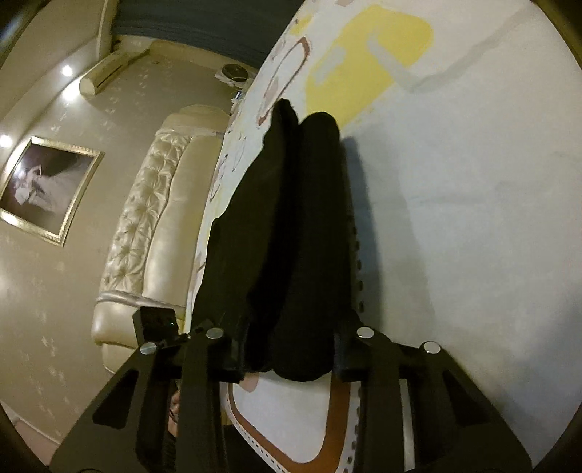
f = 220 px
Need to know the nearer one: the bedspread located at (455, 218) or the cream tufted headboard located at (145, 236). The bedspread
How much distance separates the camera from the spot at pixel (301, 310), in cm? 10 cm
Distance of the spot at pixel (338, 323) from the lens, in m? 0.09 m
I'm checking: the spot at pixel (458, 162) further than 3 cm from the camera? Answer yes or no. Yes
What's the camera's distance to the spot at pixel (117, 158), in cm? 139 cm
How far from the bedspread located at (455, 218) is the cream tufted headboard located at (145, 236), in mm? 1384 mm
